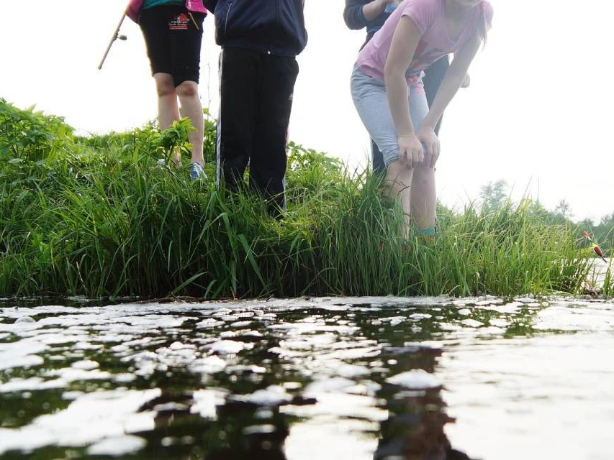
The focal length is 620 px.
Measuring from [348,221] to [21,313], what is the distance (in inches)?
58.7

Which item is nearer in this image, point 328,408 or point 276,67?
point 328,408

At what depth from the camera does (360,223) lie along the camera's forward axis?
300 centimetres

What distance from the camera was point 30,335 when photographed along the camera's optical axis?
1678mm

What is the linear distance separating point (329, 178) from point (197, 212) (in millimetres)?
1943

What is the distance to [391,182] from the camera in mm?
3038

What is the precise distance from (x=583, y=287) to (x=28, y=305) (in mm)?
2780

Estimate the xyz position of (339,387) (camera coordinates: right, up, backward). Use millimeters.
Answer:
(55, -266, -1039)

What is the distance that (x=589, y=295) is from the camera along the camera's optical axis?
10.1 feet

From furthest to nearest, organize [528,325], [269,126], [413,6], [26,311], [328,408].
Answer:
[269,126], [413,6], [26,311], [528,325], [328,408]

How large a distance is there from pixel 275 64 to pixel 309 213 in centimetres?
83

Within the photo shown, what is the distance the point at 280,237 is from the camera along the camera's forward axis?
2.99 m

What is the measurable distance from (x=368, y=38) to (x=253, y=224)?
1.62m

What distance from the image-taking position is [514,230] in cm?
400

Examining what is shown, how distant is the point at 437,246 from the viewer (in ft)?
9.83

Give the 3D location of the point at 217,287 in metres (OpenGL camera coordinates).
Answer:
(-0.42, -0.27, -2.91)

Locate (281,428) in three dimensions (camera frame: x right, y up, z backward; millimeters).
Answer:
(-35, -267, -827)

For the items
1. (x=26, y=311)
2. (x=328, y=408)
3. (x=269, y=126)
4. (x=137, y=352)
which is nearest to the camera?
(x=328, y=408)

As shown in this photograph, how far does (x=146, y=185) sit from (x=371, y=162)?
3.85 feet

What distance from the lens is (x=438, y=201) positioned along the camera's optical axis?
4.79 meters

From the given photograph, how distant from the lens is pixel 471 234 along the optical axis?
342cm

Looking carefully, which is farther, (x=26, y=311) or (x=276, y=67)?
(x=276, y=67)

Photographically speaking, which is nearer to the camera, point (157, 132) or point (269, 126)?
point (269, 126)
